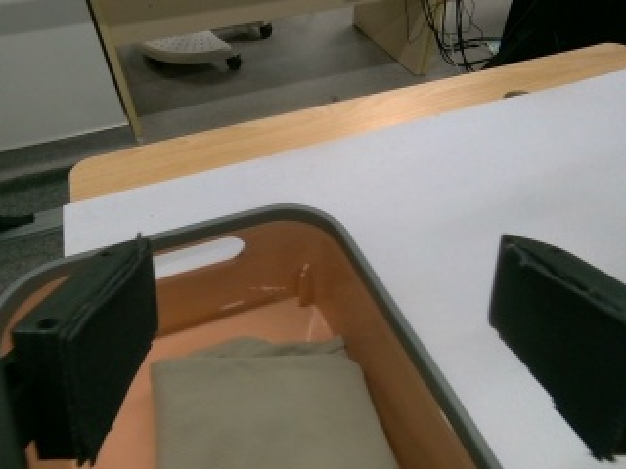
Query: is the spot at pixel (278, 145) further away than 0.26 meters from cam
Result: yes
Query: how much farther is the spot at pixel (147, 83) compared to the basket @ (276, 212)
Result: ~1.411 meters
Query: Camera-to-spot at pixel (245, 262) range?
Result: ~0.279 meters
Query: Which one's nearer, the spot at pixel (495, 253) or the spot at pixel (425, 67)?
Result: the spot at pixel (495, 253)
Query: Find the depth of the spot at pixel (589, 354).
Result: ~0.072 meters
Query: What's the range from the camera to the spot at pixel (308, 292)?
Result: ~0.302 meters
Query: dist the spot at pixel (147, 83) to the basket @ (276, 212)?
Result: ~1.666 meters
